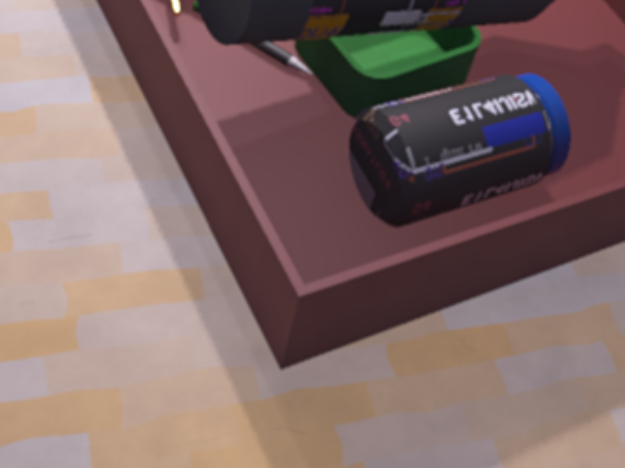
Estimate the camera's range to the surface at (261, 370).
55.5 cm.
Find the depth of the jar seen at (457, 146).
57.8 cm.
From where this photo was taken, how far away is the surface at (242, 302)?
57.9 cm.
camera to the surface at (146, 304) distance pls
57.0 cm.
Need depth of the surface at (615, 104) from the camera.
72.5 cm.
